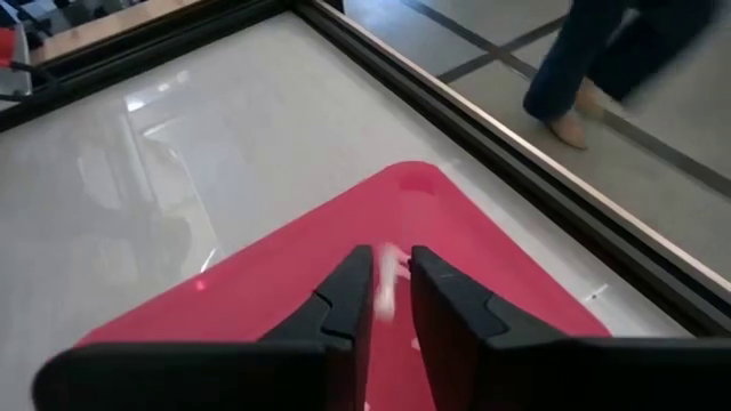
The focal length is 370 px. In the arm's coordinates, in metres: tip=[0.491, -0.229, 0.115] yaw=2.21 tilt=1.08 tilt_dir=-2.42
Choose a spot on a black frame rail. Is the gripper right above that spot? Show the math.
Black frame rail: pixel (660, 272)
Spot straight below the gripper: (412, 373)
Offset right in the picture ≈ 0.131 m
Offset up in the picture ≈ 0.041 m
Picture right, in the arm's axes = (cos(yaw), sin(yaw)) = (cos(2.21), sin(2.21)) = (-0.597, 0.803)
Picture up, in the arm's axes = (-sin(yaw), cos(yaw)) = (-0.803, -0.597)
Move = offset right × picture right + offset up × picture up = 0.131 × (-0.597, 0.803) + 0.041 × (-0.803, -0.597) = (-0.111, 0.081) m
Target = tip + move = (0.491, -0.229) + (-0.111, 0.081) = (0.380, -0.148) m
Distance to move = √((-0.111)² + 0.081²) = 0.137 m
Lined up (within 0.02 m)? 0.137 ≥ 0.02, so no
